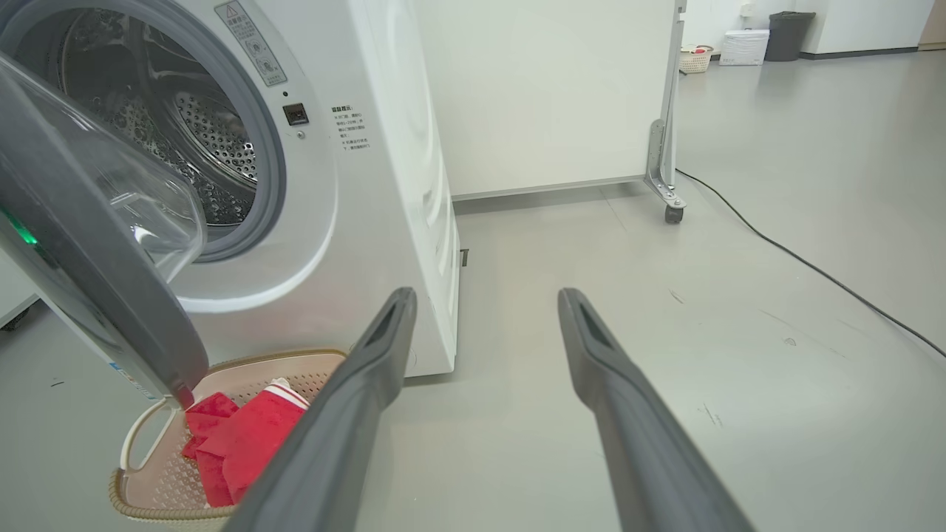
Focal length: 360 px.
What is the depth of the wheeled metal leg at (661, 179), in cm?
96.0
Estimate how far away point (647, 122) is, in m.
0.928
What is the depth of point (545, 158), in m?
0.990
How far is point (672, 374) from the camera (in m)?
0.594
